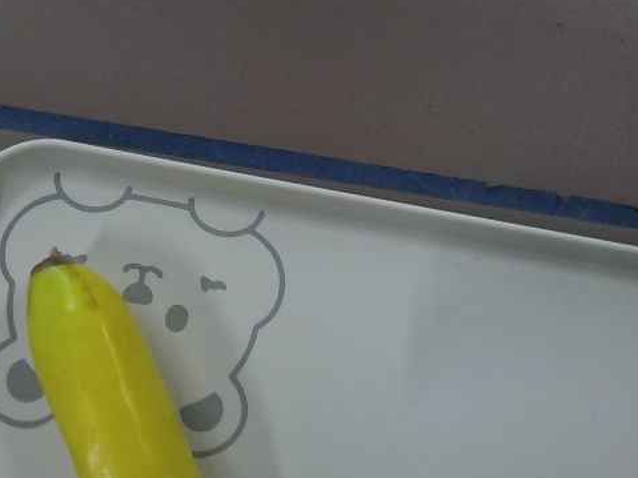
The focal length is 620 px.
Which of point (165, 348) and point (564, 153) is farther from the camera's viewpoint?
point (564, 153)

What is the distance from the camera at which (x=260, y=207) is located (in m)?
0.253

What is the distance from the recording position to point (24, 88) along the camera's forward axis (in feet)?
0.832

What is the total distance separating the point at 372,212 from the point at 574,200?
88mm

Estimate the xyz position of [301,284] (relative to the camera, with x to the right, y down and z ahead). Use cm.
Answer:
(-0.7, 1.8, 25.1)

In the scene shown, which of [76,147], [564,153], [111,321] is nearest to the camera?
[111,321]

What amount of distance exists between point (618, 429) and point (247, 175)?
0.180 meters

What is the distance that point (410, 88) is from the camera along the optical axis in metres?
0.264

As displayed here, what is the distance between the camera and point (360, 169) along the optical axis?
0.850ft

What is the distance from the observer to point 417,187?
0.260m

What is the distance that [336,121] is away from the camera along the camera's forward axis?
0.855 ft

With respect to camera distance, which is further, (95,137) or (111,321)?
(95,137)

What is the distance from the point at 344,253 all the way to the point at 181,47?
11.2cm

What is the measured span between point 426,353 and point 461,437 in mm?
35

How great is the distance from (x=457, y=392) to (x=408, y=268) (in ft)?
0.172

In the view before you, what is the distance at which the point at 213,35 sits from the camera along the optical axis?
0.262 m

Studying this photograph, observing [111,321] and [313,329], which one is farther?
[313,329]

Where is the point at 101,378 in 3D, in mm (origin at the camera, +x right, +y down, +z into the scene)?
(-72, 47, 208)

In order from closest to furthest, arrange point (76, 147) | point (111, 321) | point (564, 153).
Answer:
point (111, 321) < point (76, 147) < point (564, 153)

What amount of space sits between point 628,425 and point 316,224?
14.9 cm

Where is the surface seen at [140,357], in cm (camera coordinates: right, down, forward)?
(-6.2, 4.1, 21.8)

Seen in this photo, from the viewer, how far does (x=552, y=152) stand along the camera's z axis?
10.43 inches

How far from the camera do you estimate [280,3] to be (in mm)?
265
